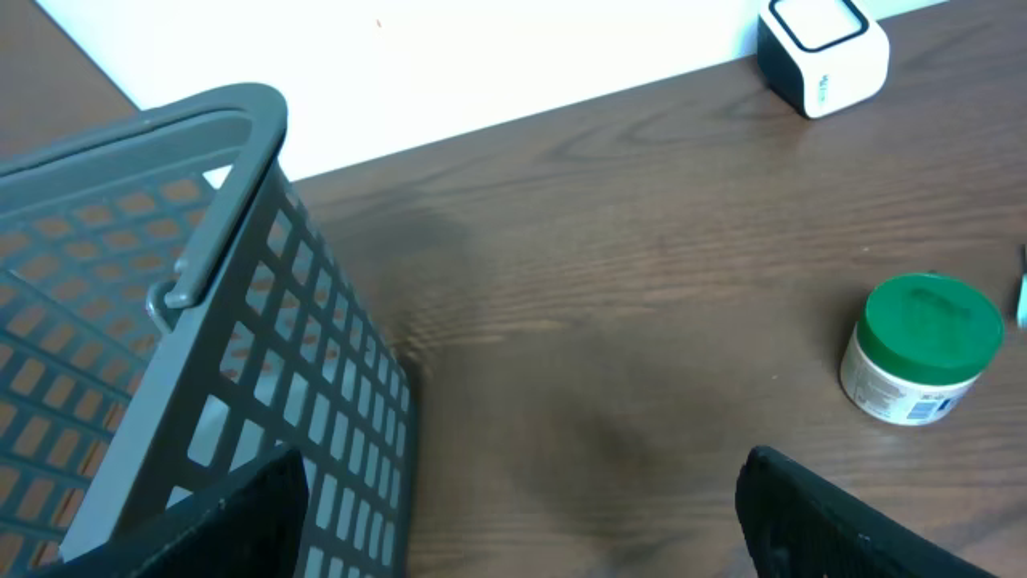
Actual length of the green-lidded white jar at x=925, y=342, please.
roughly 3.8 inches
